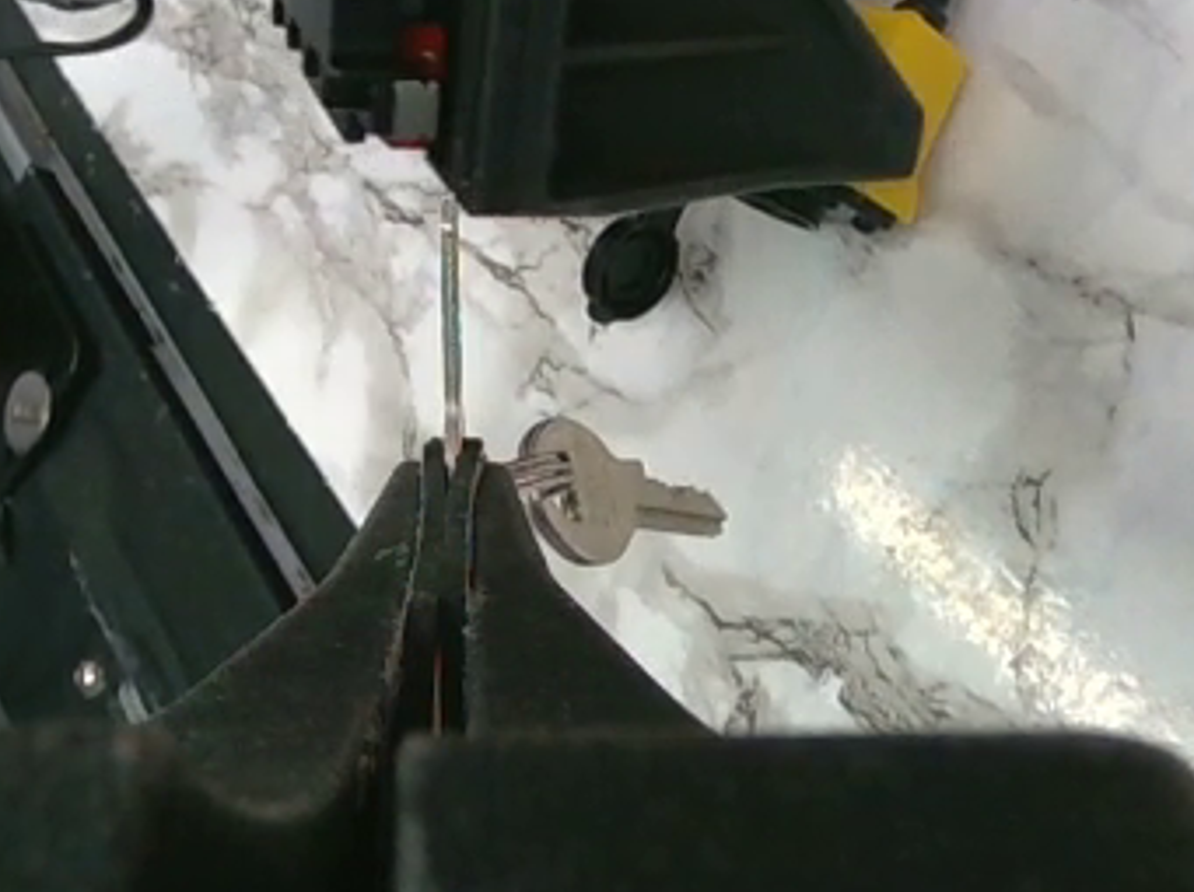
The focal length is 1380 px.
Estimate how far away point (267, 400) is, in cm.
40.0
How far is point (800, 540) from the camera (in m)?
0.270
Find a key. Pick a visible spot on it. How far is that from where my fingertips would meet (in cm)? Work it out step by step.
Where the fingertips would meet: at (457, 497), depth ≈ 14.9 cm
Key: at (593, 498), depth ≈ 16.3 cm
Ahead = object depth − fingertip depth = 16.3 − 14.9 = 1.4 cm
Right of the fingertips ≈ 1.5 cm
Down from the fingertips ≈ 0.2 cm
Total distance = √(ahead² + right² + down²) = √(1.4² + 1.5² + 0.2²) = 2.1 cm
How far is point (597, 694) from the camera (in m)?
0.085
